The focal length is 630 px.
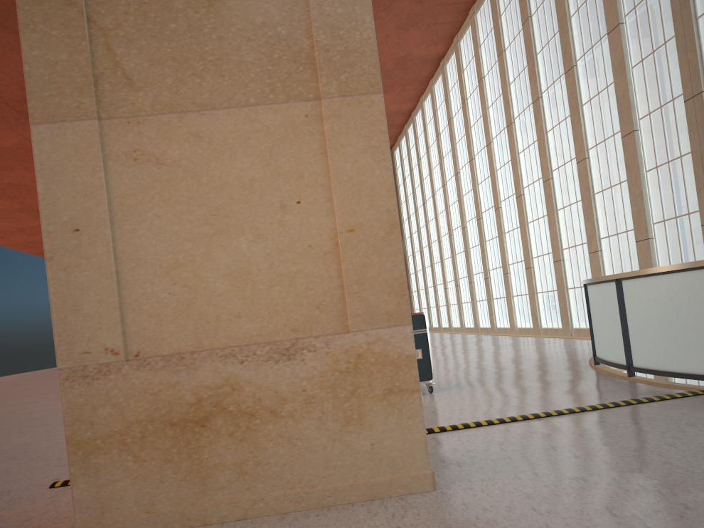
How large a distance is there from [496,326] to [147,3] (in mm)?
32840

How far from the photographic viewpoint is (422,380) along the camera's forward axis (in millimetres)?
11640

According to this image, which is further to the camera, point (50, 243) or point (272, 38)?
point (272, 38)

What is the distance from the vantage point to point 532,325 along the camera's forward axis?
30537 millimetres

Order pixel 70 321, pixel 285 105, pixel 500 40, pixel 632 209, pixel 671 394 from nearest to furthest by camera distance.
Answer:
1. pixel 70 321
2. pixel 285 105
3. pixel 671 394
4. pixel 632 209
5. pixel 500 40

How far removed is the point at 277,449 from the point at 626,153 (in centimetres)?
1925

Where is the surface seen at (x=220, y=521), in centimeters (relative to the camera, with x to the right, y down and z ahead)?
(-110, 216, 516)

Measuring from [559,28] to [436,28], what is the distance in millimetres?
12864

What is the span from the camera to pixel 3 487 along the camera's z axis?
774cm

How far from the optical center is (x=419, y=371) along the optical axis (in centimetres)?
1165

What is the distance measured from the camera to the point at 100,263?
17.4 ft

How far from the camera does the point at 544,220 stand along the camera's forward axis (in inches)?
1116

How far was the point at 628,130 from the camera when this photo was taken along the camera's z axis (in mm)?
20888

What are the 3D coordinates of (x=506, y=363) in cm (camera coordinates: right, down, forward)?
(385, 247, 1556)

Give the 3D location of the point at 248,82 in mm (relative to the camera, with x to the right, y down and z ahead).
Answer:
(-906, -1578, 5610)

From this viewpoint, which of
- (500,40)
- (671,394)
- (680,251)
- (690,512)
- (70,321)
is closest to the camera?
(690,512)

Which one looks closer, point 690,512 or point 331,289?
point 690,512

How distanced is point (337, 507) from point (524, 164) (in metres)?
27.0

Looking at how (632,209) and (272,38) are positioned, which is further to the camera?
(632,209)

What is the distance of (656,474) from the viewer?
5.06 metres

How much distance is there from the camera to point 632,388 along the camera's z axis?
31.1 ft

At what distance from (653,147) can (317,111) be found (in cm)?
1725

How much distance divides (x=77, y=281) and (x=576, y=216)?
2311 centimetres
